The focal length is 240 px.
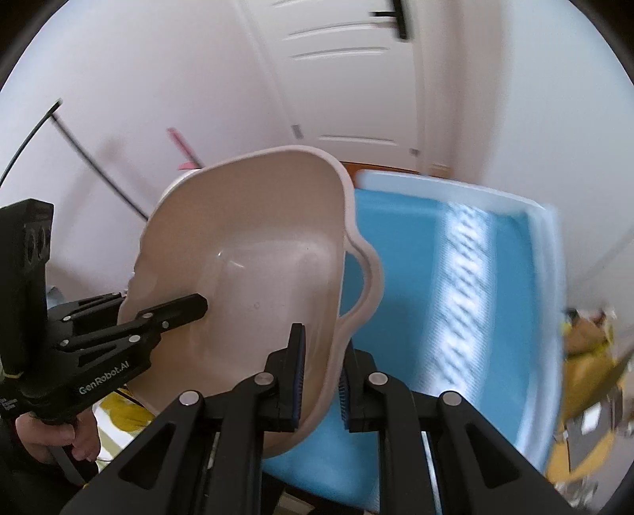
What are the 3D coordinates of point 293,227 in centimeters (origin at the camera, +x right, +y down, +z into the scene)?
(-1.5, -2.7, 15.6)

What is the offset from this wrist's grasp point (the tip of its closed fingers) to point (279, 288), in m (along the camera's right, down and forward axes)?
(-0.026, -0.024, 0.028)

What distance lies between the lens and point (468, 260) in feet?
0.802

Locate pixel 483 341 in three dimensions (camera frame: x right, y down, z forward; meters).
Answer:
(0.172, 0.075, 0.202)

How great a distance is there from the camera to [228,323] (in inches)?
6.24

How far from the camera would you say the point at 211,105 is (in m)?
0.873

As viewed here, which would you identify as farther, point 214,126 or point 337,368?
point 214,126

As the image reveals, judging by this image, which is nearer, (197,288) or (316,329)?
(316,329)

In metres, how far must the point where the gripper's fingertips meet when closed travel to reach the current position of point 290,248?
0.063

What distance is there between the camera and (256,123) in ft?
3.913

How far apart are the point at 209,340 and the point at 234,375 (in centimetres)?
3.2

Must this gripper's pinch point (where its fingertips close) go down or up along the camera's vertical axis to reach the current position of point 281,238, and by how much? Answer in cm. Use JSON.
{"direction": "up", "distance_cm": 5.7}

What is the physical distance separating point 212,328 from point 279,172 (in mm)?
115

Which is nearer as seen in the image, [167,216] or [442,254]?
[167,216]

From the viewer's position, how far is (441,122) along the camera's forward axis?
99.0 centimetres

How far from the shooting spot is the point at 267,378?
7.5 centimetres

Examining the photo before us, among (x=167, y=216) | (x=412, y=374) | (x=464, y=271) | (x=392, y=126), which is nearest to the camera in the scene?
(x=167, y=216)

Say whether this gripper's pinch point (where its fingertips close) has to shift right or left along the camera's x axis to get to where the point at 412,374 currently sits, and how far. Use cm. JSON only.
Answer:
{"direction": "right", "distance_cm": 9.2}

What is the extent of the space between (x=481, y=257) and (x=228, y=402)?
289mm

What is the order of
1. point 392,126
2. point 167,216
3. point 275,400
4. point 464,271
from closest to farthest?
point 275,400
point 167,216
point 464,271
point 392,126

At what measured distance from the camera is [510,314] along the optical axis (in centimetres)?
20.4

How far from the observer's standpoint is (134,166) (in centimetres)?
66.6

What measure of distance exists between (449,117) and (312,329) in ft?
4.351

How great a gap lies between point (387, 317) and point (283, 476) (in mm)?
206

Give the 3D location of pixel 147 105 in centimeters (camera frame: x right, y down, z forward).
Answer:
(-64.3, -62.3, 60.0)

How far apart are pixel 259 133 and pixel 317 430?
4.766 ft

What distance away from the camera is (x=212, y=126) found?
36.89 inches
